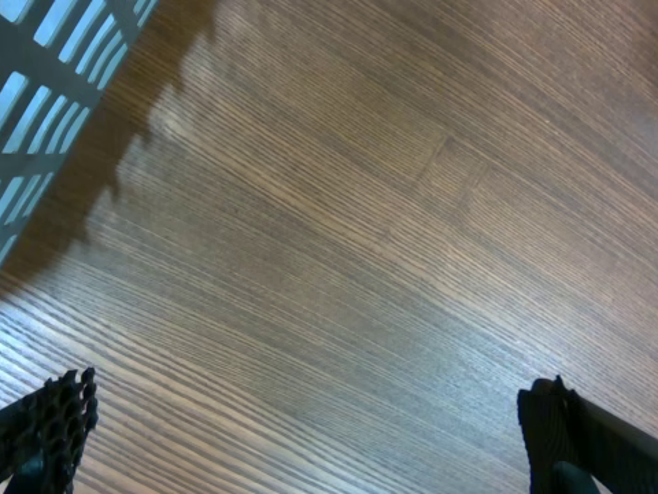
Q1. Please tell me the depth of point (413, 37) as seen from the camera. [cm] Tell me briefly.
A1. Point (413, 37) is at a depth of 29.2 centimeters.

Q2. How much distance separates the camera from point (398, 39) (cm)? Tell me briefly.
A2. The distance between the lens and point (398, 39) is 29.0 centimeters.

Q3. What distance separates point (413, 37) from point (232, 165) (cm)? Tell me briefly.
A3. The straight-line distance between point (413, 37) and point (232, 165) is 14.4 centimeters.

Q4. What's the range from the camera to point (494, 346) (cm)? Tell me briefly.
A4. Looking through the camera, point (494, 346) is about 33.7 centimeters away.

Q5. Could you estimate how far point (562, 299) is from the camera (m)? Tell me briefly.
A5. The range from the camera to point (562, 299) is 0.345 meters.

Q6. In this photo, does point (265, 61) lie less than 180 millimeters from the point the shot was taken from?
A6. no

